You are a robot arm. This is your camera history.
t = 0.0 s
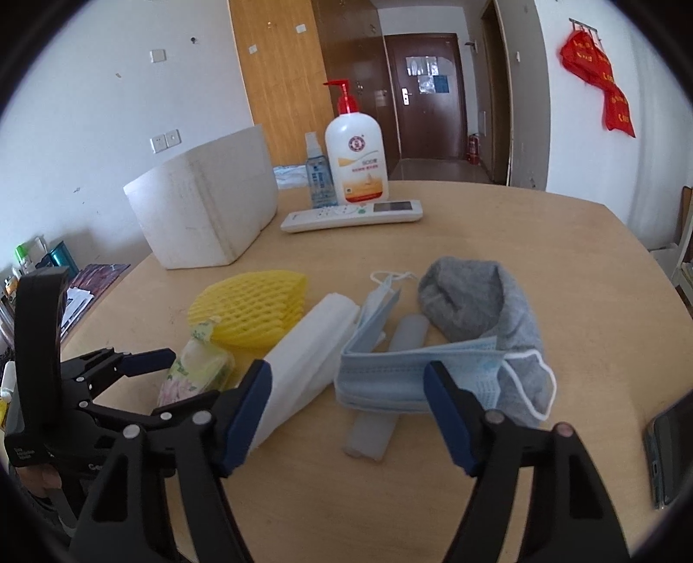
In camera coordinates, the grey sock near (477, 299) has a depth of 0.151 meters.
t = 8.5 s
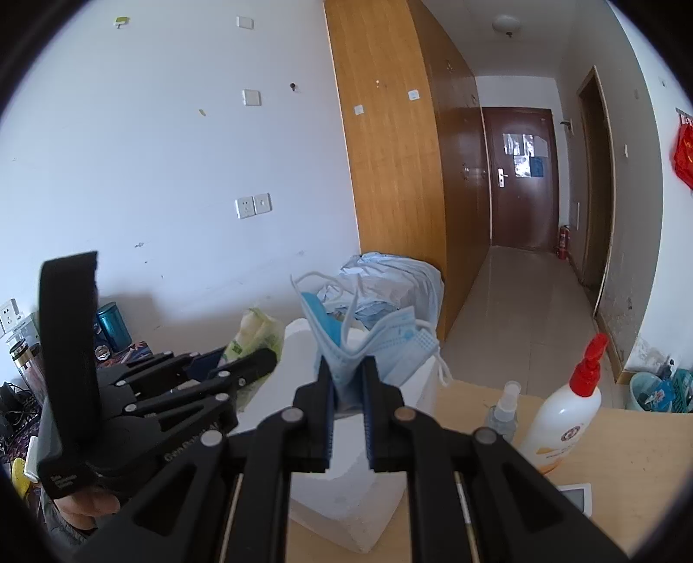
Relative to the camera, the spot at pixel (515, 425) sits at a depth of 0.208 meters.
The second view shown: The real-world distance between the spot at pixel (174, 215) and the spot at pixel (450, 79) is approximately 2.019 meters.
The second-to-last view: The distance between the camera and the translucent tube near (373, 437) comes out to 0.131 meters.
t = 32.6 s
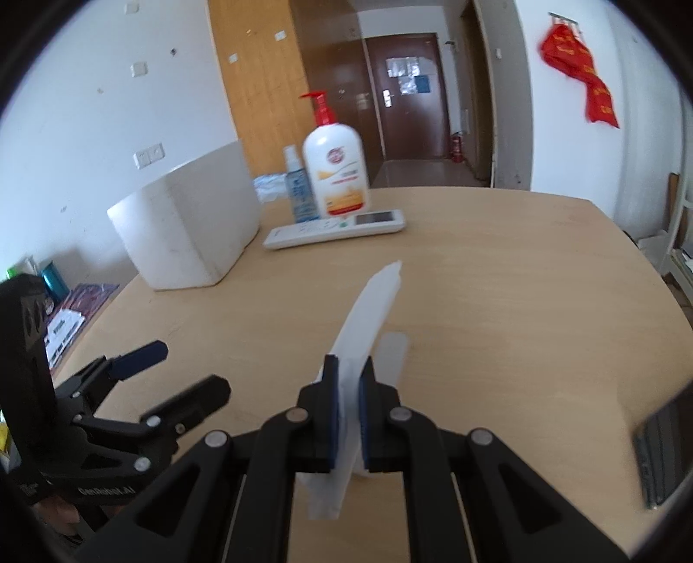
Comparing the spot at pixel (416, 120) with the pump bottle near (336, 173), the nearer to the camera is the pump bottle near (336, 173).
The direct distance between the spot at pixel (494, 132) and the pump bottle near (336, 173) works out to 2.148 meters.
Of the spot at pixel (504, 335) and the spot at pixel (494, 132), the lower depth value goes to the spot at pixel (504, 335).
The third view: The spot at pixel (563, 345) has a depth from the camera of 0.159 meters.
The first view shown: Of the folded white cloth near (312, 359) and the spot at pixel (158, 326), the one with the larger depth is the spot at pixel (158, 326).
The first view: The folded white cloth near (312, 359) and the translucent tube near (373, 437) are 0.058 meters apart.
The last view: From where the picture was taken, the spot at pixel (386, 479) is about 0.124 meters away.
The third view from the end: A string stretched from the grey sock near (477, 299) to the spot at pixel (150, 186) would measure 0.382 meters.
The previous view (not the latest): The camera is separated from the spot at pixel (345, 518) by 0.105 meters.
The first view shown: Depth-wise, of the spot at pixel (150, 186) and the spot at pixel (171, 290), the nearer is the spot at pixel (150, 186).
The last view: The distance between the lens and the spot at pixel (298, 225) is 0.363 meters.
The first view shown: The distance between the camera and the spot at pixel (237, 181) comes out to 0.311 meters.
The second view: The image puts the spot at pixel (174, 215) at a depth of 0.778 meters.
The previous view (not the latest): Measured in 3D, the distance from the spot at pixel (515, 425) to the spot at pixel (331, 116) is 1.661 meters.
